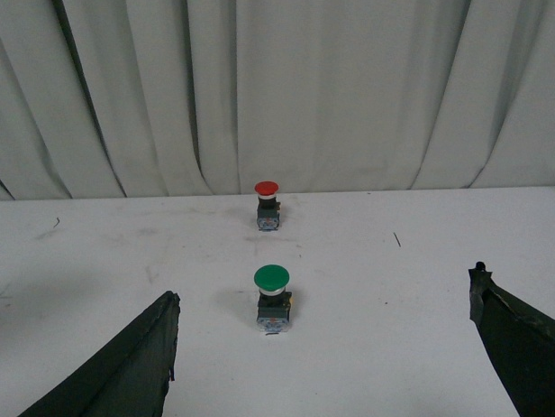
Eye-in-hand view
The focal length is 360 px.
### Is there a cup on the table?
No, there is no cup on the table.

### farther from camera: pixel (439, 392) than the red-capped button seen at (267, 204)? Write 1 for yes and 0 for no.
0

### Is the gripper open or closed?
The gripper is open, with its two dark fingers wide apart.

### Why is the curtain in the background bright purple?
The curtain isn't purple; it is a pale grey.

